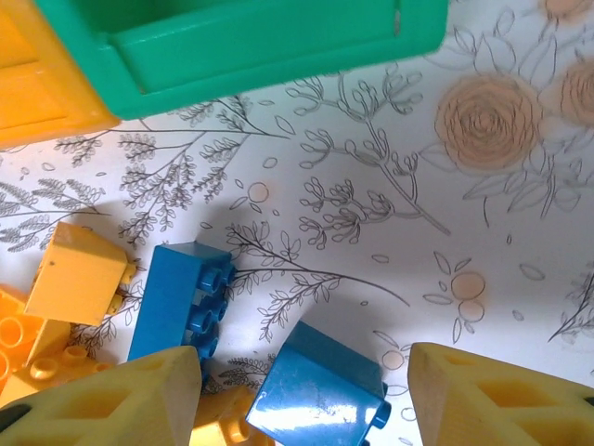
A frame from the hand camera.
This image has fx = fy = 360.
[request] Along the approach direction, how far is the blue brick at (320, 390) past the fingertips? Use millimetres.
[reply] 17
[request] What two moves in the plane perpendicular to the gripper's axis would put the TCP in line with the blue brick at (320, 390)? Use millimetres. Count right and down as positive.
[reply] [6, 31]
